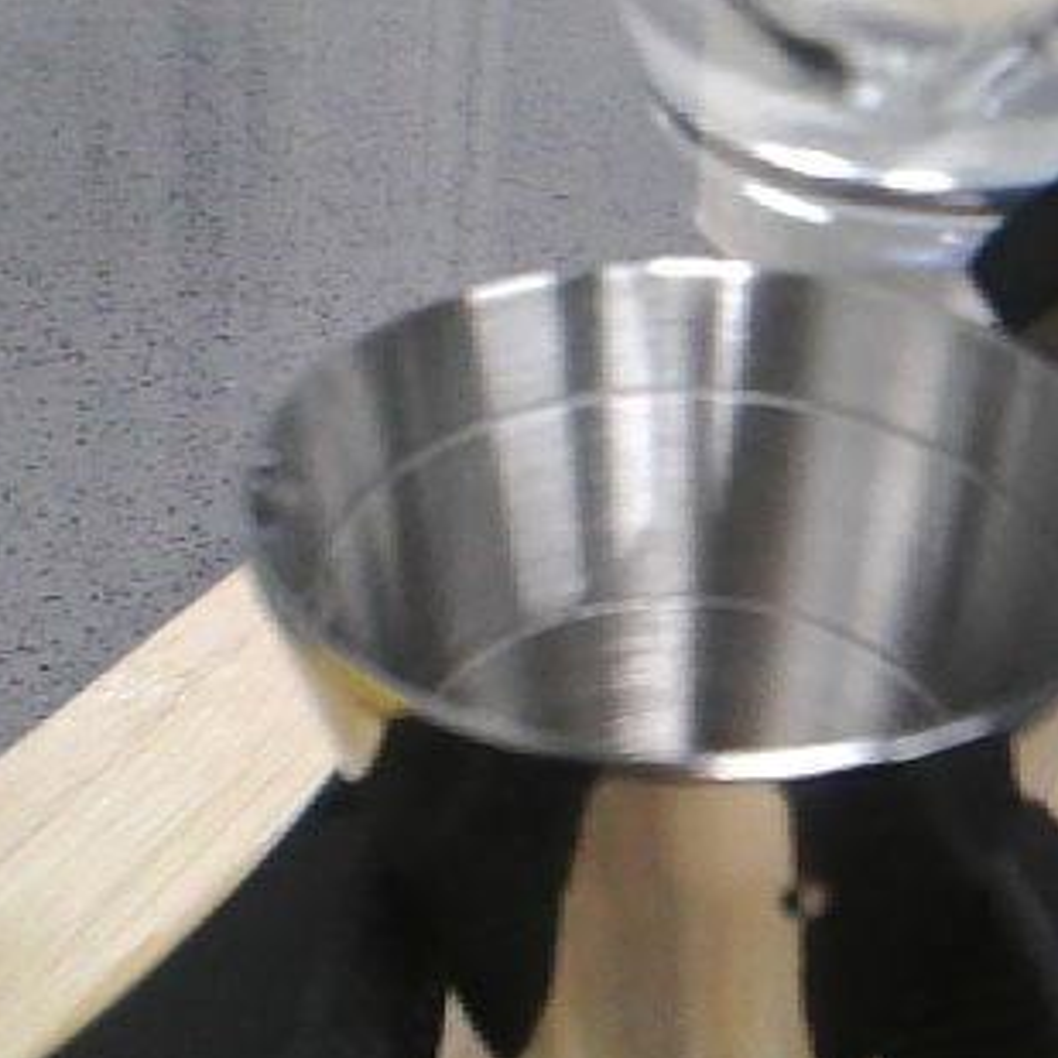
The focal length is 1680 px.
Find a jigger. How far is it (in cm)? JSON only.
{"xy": [665, 563], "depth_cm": 11.1}
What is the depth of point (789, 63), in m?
0.114
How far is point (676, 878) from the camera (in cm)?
7.3
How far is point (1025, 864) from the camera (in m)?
0.094
